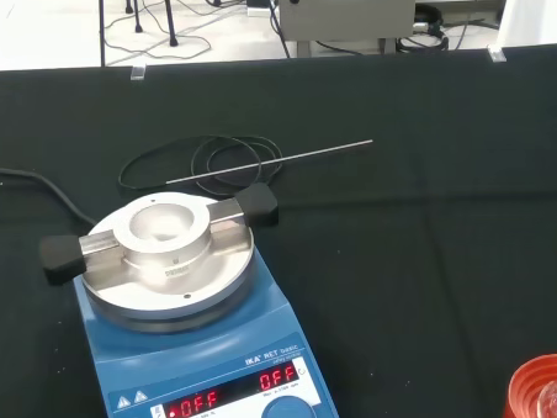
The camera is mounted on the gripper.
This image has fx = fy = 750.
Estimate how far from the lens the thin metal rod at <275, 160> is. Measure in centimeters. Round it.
87 cm

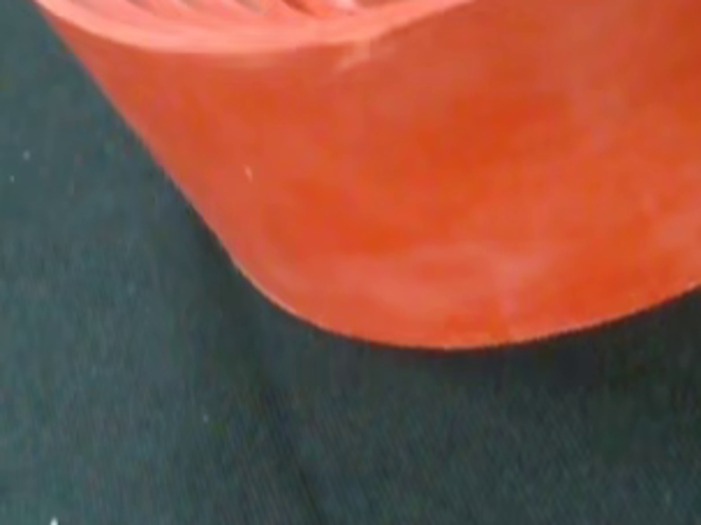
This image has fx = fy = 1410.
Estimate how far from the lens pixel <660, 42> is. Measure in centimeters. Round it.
13 cm

